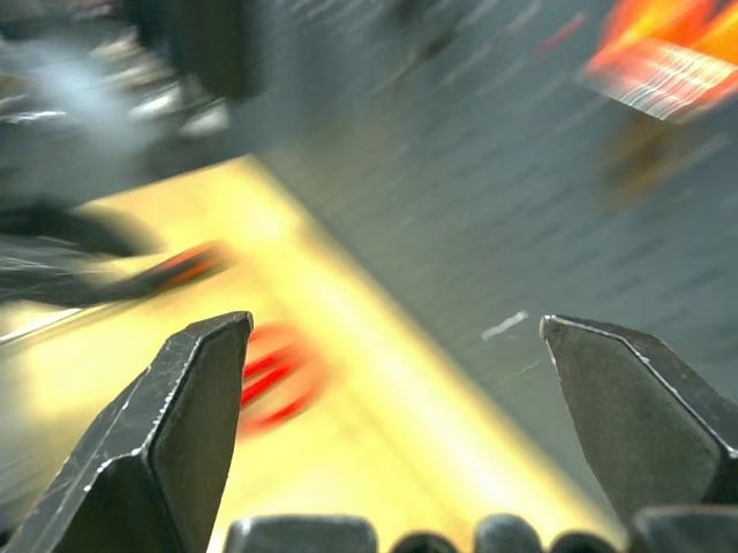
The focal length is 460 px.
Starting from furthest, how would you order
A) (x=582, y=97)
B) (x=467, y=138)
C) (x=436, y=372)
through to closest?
1. (x=436, y=372)
2. (x=467, y=138)
3. (x=582, y=97)

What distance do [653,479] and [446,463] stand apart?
0.25 meters

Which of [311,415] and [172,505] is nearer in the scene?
[172,505]

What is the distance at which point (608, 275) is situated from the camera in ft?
0.80

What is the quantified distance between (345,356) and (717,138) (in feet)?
0.87

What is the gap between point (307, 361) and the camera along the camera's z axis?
354 millimetres

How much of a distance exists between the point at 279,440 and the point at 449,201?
20.3 cm

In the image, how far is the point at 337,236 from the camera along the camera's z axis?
49.1 cm

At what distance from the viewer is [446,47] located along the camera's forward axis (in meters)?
0.27

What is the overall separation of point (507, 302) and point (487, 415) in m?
0.09

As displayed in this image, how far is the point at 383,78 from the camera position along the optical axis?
0.33 meters

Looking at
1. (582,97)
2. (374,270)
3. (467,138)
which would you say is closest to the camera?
(582,97)

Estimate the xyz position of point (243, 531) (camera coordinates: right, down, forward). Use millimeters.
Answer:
(-15, 31, 54)

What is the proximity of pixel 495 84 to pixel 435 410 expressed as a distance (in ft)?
0.73

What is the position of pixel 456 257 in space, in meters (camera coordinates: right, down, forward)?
(0.069, -0.014, 0.340)

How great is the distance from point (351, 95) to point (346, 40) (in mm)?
40

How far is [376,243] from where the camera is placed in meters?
0.43

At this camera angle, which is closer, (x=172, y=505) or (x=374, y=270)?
(x=172, y=505)

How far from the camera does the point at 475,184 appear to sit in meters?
0.29

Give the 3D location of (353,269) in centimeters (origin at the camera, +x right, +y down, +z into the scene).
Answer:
(-1.0, -0.7, 43.2)

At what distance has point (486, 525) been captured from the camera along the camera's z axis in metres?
0.06

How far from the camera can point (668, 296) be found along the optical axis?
0.723 feet
